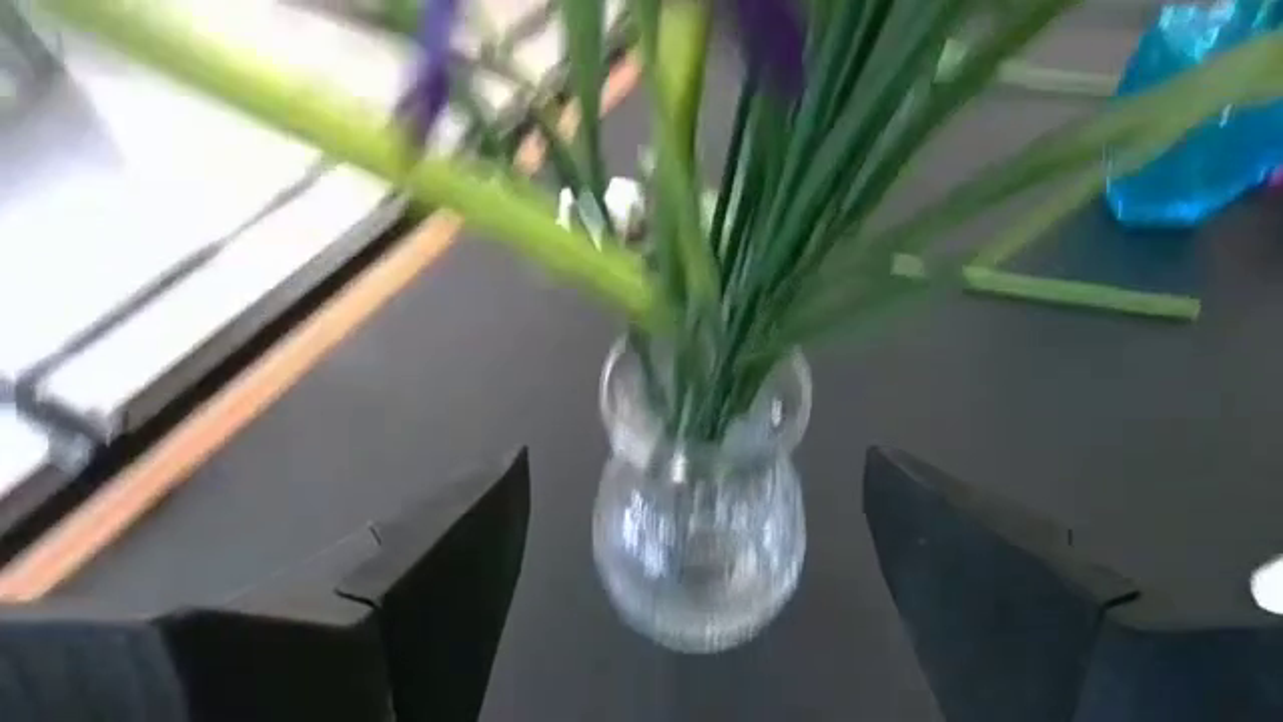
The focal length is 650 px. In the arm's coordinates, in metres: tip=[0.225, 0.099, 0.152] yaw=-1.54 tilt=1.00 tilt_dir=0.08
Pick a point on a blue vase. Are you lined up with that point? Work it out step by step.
Blue vase: pixel (1223, 159)
Where the gripper would land if lowered straight down: (708, 686)
Error right in the picture ≈ 0.271 m
Error up in the picture ≈ 0.226 m
Picture right, in the arm's axes = (cos(yaw), sin(yaw)) = (cos(-1.54), sin(-1.54)) = (0.031, -1.000)
Picture up, in the arm's axes = (-sin(yaw), cos(yaw)) = (1.000, 0.031)
Move = error right · picture right + error up · picture up = 0.271 · (0.031, -1.000) + 0.226 · (1.000, 0.031) = (0.234, -0.264) m
New position = tip + move = (0.225, 0.099) + (0.234, -0.264) = (0.459, -0.165) m
Distance to move = √(0.234² + (-0.264)²) = 0.353 m
Lined up (within 0.02 m)? 0.353 ≥ 0.02, so no
